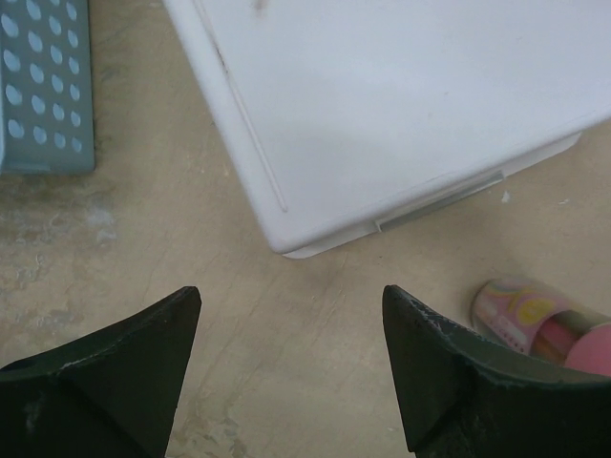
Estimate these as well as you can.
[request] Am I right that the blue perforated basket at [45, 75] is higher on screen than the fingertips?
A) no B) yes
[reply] B
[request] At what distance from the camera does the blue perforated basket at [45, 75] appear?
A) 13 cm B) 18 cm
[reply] B
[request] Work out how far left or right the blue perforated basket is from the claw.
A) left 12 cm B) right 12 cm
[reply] A
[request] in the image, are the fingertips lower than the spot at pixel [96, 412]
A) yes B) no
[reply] B
